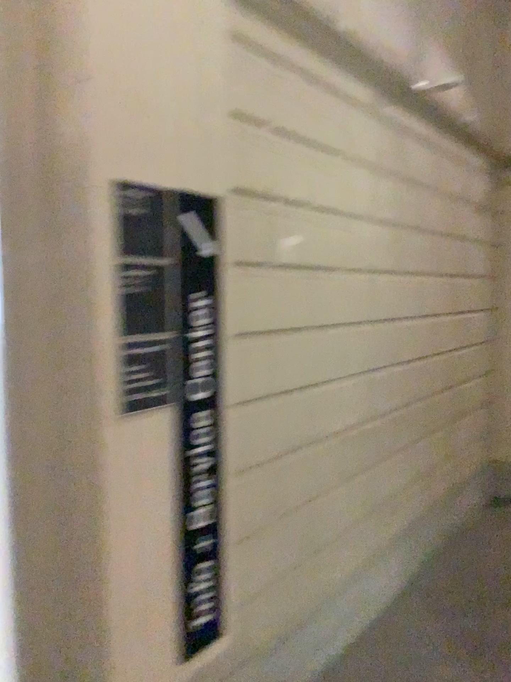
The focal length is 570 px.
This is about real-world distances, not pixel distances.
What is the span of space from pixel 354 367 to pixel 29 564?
1880 mm

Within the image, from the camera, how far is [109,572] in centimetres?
158

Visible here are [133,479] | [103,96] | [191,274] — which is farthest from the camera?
[191,274]

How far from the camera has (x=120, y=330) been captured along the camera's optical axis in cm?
157

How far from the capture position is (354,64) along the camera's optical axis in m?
2.79

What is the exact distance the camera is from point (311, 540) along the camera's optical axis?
2736mm

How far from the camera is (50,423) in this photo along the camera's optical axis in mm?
1602

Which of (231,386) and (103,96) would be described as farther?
(231,386)

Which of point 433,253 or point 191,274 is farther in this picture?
point 433,253

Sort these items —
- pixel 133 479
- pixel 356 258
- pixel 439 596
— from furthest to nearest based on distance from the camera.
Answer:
1. pixel 439 596
2. pixel 356 258
3. pixel 133 479

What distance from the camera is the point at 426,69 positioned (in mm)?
3322

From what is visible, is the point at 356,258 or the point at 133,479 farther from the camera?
the point at 356,258

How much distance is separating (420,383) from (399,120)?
1634 mm

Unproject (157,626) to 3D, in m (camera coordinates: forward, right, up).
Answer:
(1.73, -0.30, -0.87)

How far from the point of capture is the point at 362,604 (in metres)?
3.19

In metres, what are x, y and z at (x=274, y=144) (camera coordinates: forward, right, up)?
(2.34, 0.07, 0.80)

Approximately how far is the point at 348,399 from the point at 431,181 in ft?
5.39

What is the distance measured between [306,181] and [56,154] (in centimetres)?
129

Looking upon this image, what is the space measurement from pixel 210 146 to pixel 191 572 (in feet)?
4.50

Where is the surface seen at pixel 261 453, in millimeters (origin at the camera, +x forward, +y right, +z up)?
(2363, 18, -474)

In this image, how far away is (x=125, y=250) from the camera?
1.56m

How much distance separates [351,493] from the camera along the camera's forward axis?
119 inches

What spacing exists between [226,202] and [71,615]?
1.38 meters
